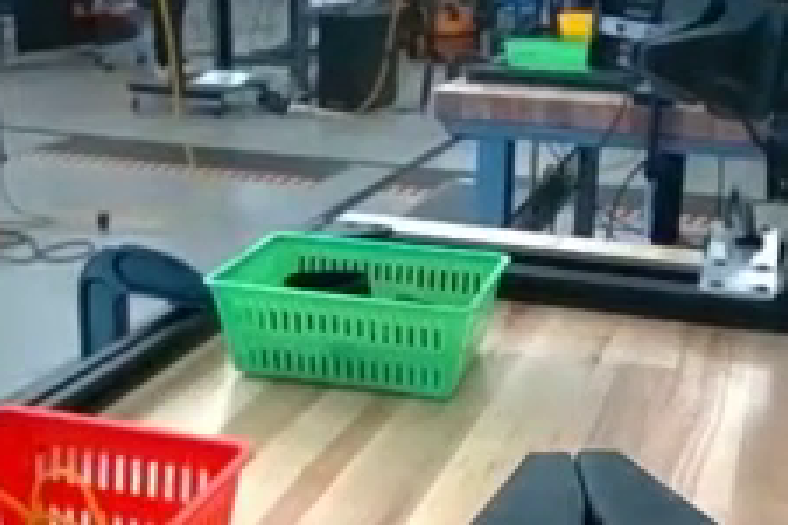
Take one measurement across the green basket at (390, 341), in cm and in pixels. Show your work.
Real size ≈ 14.7 cm
Edge pixels: (216, 296), (484, 327)
Apparent size = sqrt((484 - 216)^2 + (327 - 296)^2) = 270 px
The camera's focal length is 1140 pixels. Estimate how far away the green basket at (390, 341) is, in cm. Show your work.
Distance from the camera = focal length * real size / apparent size = 1140 * 14.7 / 270 = 62.1 cm
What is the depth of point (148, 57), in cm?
544.6
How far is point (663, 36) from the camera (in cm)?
55.4
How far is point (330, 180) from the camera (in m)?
4.53
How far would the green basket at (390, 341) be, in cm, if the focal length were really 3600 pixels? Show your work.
Distance from the camera = focal length * real size / apparent size = 3600 * 14.7 / 270 = 196.0 cm
